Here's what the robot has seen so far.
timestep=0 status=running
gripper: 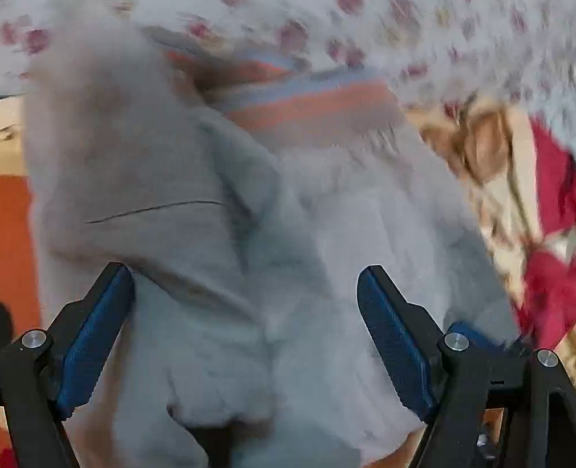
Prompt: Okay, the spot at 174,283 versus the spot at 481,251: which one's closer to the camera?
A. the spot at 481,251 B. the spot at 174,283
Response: B

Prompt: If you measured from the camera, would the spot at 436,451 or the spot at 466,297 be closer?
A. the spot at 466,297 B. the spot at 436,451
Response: B

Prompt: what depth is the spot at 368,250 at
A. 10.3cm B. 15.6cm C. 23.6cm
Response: C

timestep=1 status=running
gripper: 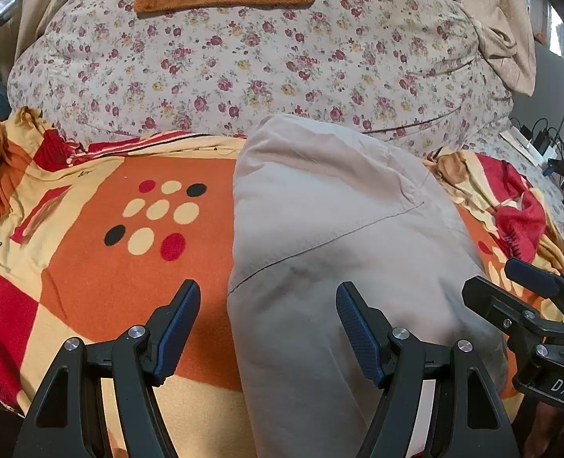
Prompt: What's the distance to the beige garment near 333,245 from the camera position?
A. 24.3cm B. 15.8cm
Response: B

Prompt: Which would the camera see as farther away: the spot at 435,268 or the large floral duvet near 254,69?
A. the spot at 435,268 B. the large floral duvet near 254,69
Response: B

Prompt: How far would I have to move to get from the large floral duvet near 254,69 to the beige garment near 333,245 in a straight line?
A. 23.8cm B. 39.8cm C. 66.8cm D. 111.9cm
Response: B

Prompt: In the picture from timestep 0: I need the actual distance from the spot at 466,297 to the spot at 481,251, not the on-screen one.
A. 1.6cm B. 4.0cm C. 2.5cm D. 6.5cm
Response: B

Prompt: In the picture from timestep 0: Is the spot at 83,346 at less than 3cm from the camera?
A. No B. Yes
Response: A

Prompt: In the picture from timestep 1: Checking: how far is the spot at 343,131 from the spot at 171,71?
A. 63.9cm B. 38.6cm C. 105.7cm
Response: B

